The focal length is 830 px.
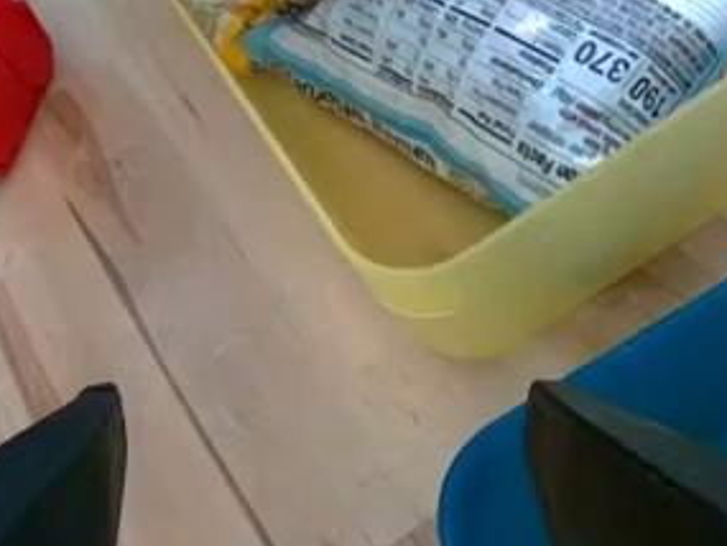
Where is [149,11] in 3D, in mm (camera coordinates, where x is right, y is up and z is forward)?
(-86, 105, 325)

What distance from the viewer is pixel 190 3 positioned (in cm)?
24.9

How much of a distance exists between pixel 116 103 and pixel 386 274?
183 millimetres

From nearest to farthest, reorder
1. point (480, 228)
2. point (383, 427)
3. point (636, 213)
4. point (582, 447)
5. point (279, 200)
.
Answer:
point (582, 447) → point (636, 213) → point (383, 427) → point (480, 228) → point (279, 200)

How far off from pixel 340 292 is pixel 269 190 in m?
0.047

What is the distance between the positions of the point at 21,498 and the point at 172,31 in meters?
0.274

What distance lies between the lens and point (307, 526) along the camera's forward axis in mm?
212

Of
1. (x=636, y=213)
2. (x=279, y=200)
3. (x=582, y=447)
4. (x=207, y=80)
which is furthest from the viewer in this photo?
(x=207, y=80)

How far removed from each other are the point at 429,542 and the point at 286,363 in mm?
64

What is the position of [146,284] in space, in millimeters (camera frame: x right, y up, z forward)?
(-70, -4, 261)

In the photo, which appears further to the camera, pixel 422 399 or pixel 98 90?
pixel 98 90

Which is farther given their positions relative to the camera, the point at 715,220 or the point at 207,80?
the point at 207,80

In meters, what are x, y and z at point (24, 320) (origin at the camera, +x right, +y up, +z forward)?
(-0.114, -0.016, 0.268)

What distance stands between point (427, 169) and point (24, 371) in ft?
0.466

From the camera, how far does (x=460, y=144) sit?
21.9 centimetres

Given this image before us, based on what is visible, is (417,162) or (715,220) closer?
(715,220)

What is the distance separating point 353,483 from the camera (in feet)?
0.702

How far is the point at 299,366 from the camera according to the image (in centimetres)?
23.4

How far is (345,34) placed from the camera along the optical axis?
236 mm

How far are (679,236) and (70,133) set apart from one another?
21.3cm

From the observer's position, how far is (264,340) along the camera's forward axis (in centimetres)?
24.1

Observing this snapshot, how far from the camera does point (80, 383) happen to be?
0.250 metres

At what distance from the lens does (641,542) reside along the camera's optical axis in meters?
0.091
